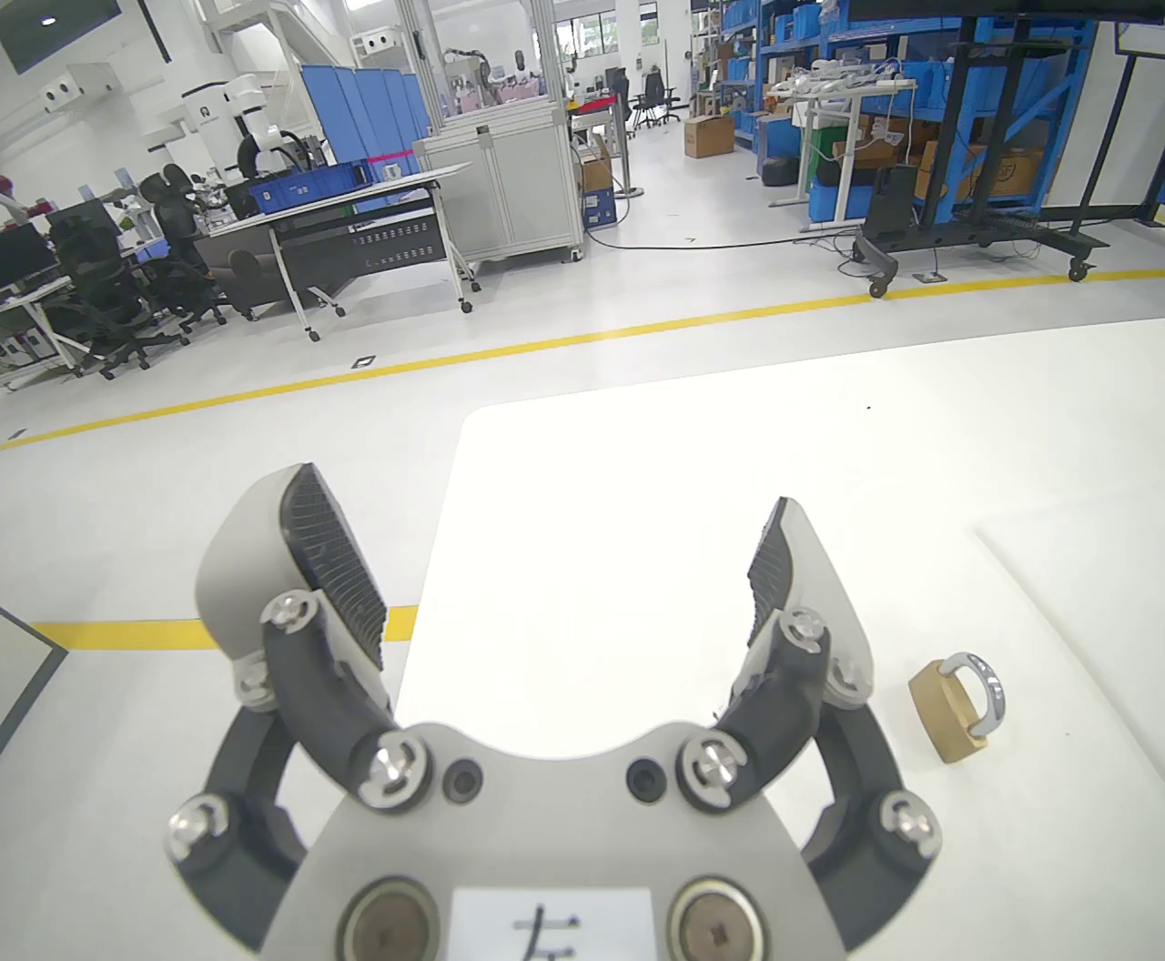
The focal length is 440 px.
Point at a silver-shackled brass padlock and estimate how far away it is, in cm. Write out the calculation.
Location: (950, 713)
Edge pixels: (940, 660), (983, 747)
Apparent size = √((983 − 940)² + (747 − 660)²) = 97 px
Actual size ≈ 4.3 cm
Depth = focal length × actual size / apparent size = 440 × 4.3 / 97 = 19.5 cm
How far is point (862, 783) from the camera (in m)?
0.069
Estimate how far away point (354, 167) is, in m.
2.568
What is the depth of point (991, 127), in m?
1.681
